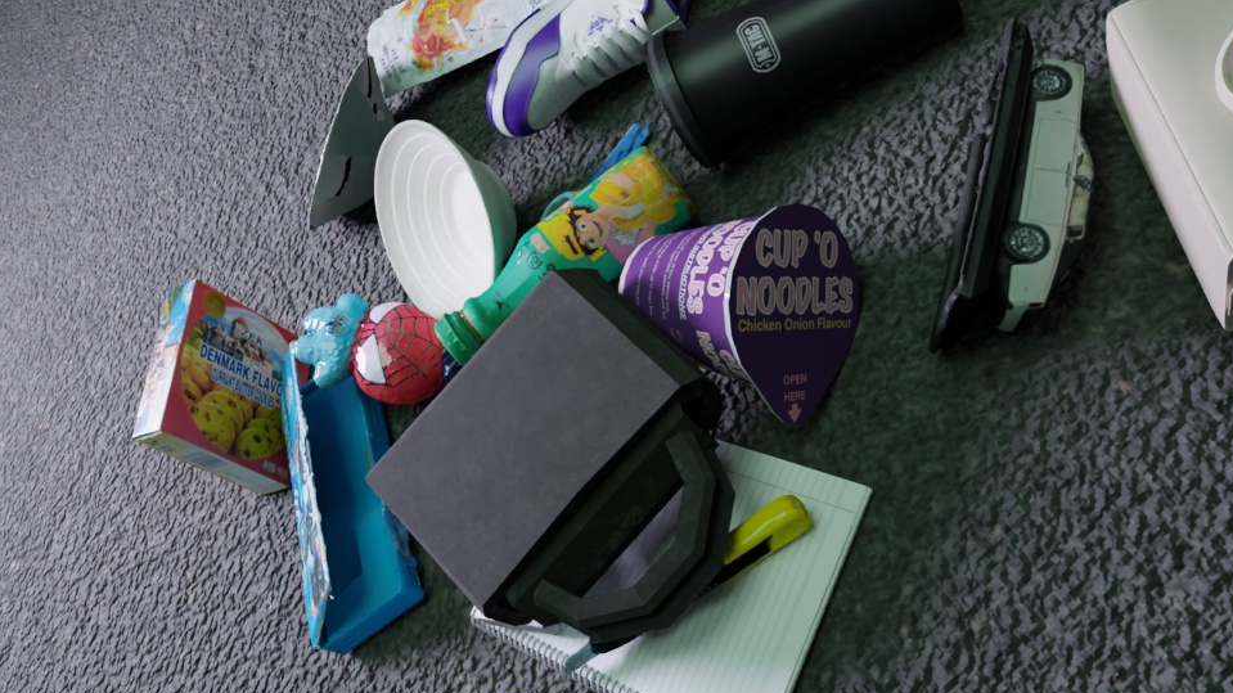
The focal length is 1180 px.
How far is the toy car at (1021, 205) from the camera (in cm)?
70.1
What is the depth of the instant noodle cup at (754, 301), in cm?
77.5
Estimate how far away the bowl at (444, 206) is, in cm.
97.7
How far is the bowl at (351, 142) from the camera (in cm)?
112.3
